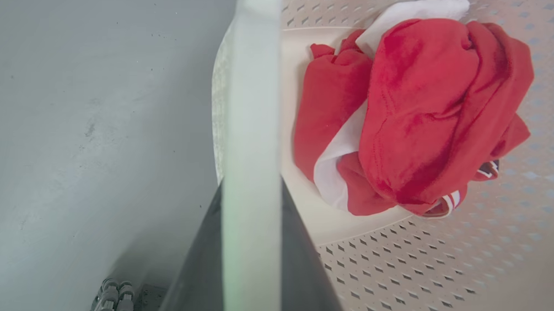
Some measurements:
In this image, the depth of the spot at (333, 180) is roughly 0.26m.
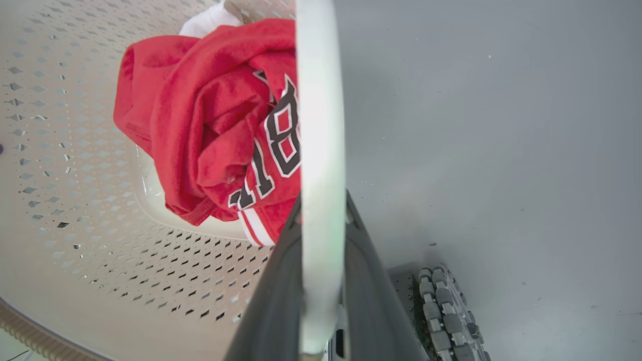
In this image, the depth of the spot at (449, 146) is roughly 0.39m.
